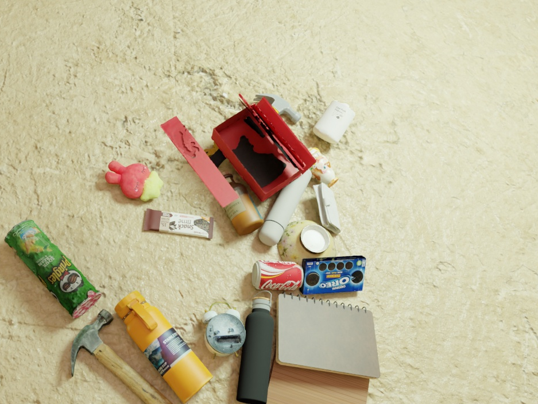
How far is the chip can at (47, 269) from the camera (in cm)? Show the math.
Edge pixels: (13, 226), (89, 308)
Actual span parallel to the image plane ≈ 22.7 cm
Span in pixels = √((89 − 13)² + (308 − 226)²) = 112 px
Focal length ≈ 530 px
Depth = focal length × actual span ÷ span in pixels = 530 × 22.7 ÷ 112 = 107.4 cm
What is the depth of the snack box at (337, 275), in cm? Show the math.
Edge pixels: (303, 276), (364, 273)
Actual span parallel to the image plane ≈ 14.1 cm
Span in pixels = √((364 − 303)² + (276 − 273)²) = 61 px
Depth = focal length × actual span ÷ span in pixels = 530 × 14.1 ÷ 61 = 122.5 cm
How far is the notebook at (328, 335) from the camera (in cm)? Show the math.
Edge pixels: (276, 328), (376, 344)
Actual span parallel to the image plane ≈ 21.8 cm
Span in pixels = √((376 − 276)² + (344 − 328)²) = 101 px
Depth = focal length × actual span ÷ span in pixels = 530 × 21.8 ÷ 101 = 114.4 cm
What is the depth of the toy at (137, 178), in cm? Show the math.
Edge pixels: (106, 172), (161, 189)
Actual span parallel to the image plane ≈ 13.3 cm
Span in pixels = √((161 − 106)² + (189 − 172)²) = 58 px
Depth = focal length × actual span ÷ span in pixels = 530 × 13.3 ÷ 58 = 121.5 cm
